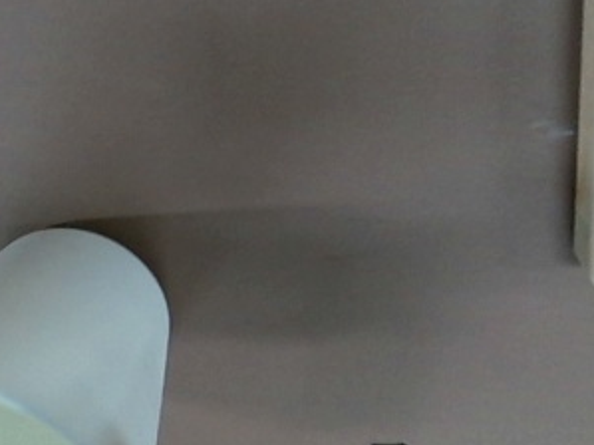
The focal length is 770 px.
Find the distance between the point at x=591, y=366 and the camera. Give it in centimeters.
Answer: About 22.8 cm.
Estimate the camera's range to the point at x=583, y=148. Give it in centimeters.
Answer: About 19.3 cm.
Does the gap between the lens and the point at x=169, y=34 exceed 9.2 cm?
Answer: Yes.
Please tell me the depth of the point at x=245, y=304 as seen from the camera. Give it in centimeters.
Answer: About 22.3 cm.
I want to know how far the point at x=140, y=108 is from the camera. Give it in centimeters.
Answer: About 19.6 cm.
